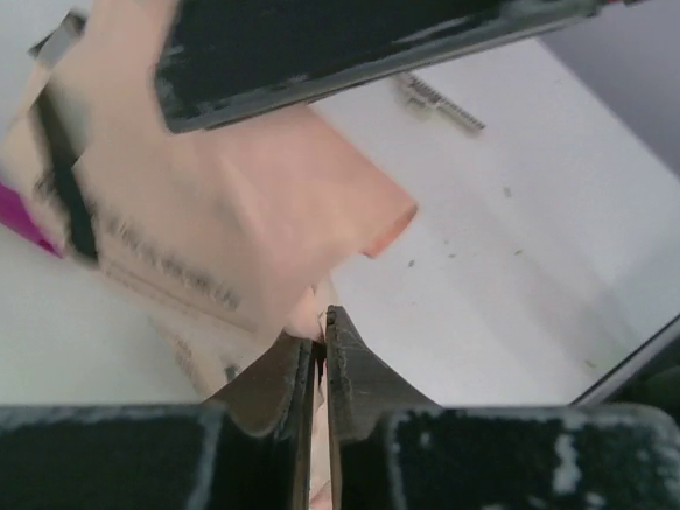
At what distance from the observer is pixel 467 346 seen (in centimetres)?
42.6

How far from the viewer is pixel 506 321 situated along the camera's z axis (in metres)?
0.445

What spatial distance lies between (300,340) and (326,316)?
1.9 cm

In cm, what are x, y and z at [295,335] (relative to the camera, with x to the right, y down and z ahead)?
(-1.1, 1.9, 11.8)

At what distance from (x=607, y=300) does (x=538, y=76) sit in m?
0.296

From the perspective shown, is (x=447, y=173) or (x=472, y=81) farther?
(x=472, y=81)

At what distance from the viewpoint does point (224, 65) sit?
94 mm

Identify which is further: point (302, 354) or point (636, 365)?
point (636, 365)

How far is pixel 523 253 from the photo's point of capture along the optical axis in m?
0.484

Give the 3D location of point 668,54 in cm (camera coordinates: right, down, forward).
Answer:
(38.1, -23.3, 58.9)

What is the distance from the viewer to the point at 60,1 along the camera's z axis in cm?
52.0

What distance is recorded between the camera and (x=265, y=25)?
0.293 ft

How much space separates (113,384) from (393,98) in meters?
0.396

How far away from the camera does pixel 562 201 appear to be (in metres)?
0.528

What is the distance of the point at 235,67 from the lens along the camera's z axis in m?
0.093

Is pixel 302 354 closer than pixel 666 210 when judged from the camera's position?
Yes
